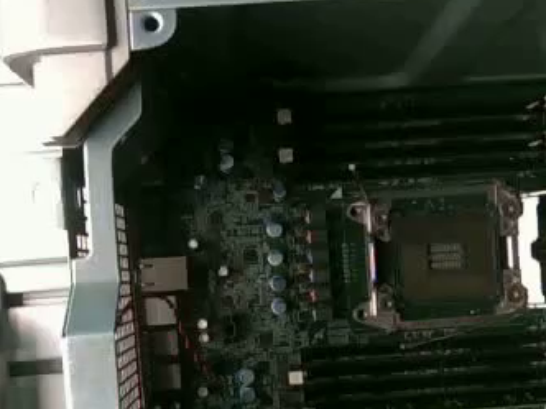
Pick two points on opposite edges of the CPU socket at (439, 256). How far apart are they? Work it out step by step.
Physical size ≈ 8.1 cm
Opposite edges: (368, 262), (517, 250)
Size in pixels = √((517 - 368)² + (262 - 250)²) = 149 px
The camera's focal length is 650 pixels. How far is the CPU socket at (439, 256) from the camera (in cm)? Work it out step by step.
Distance from the camera = focal length × physical size / size in pixels = 650 × 8.1 / 149 = 35.3 cm
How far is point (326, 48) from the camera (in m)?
0.292
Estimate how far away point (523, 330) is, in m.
0.355
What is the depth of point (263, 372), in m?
0.354
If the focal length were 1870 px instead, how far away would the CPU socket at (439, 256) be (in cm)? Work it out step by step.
Distance from the camera = focal length × physical size / size in pixels = 1870 × 8.1 / 149 = 101.7 cm
